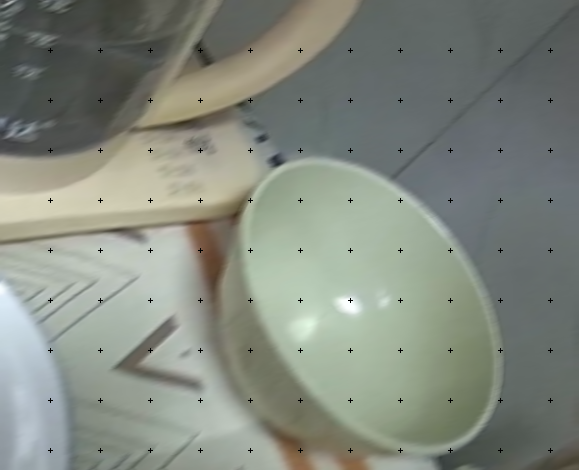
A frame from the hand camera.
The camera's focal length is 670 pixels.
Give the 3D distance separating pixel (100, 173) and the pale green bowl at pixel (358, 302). 153 millimeters
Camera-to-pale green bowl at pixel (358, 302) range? 365 millimeters
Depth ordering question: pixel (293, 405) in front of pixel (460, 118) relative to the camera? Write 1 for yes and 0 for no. 1
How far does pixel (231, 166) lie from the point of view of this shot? 363 millimeters
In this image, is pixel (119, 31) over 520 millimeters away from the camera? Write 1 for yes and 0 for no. 0
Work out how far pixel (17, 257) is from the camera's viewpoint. 286 millimeters
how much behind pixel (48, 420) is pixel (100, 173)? 83 millimeters
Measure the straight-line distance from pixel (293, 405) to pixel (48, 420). 96 millimeters
